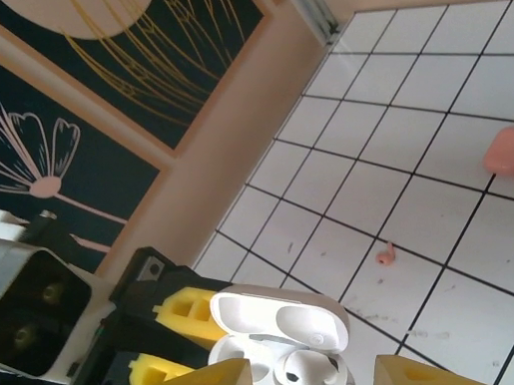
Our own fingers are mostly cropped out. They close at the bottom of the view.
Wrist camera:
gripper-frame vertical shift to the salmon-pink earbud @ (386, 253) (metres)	down 0.17
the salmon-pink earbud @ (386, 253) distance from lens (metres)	0.49
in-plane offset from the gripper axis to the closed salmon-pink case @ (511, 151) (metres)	right 0.23; down 0.04
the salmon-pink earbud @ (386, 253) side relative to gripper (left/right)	right
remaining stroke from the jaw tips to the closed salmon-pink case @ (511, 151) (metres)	0.37
